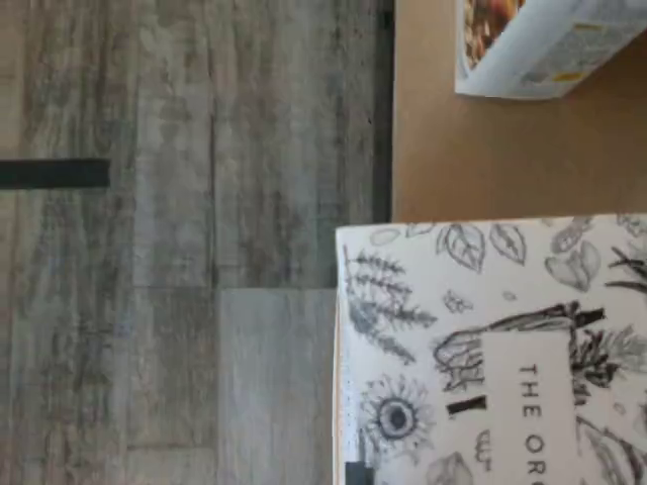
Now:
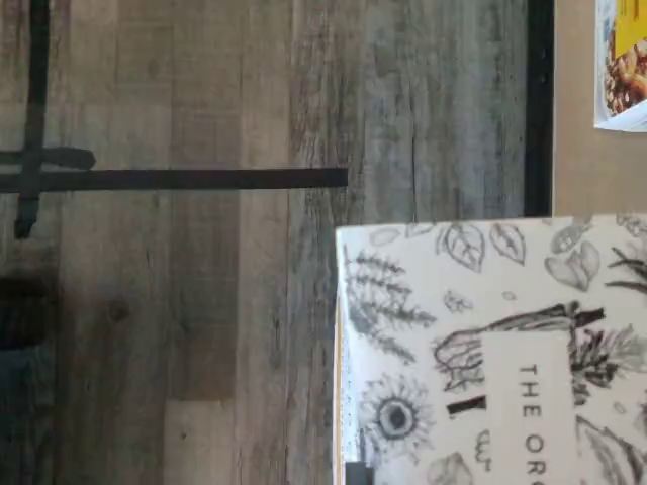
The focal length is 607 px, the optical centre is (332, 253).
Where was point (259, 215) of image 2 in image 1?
out of view
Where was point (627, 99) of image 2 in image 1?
[487, 32]
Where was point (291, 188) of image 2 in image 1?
[24, 189]
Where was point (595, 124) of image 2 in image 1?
[456, 87]
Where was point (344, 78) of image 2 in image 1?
[108, 27]
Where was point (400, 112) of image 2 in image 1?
[193, 78]
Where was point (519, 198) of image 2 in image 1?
[368, 206]
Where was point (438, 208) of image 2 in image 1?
[249, 222]
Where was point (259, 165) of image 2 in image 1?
out of view
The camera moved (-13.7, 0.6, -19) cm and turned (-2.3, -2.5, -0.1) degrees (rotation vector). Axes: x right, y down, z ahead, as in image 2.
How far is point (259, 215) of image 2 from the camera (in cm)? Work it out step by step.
Match in image 1: out of view, so can't triangulate
Depth ≈ 57.8 cm
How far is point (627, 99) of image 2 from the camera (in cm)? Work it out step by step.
Match in image 1: (487, 32)
Lens distortion: small
Corrected for the turn = (487, 32) rotated by (2.3, 2.5, 0.1) degrees = (519, 1)
Parallax in x = 519 − 627 = -108 px
Pixels from centre = 519 − 332 = 187 px
Depth = (focal length × move right − pixels from centre × move ahead) / parallax = (607 × (-13.7) − 187 × (-19)) / (-108) = (-8315.9 − (-3553)) / (-108) = -4762.9 / (-108) = 44.1 cm
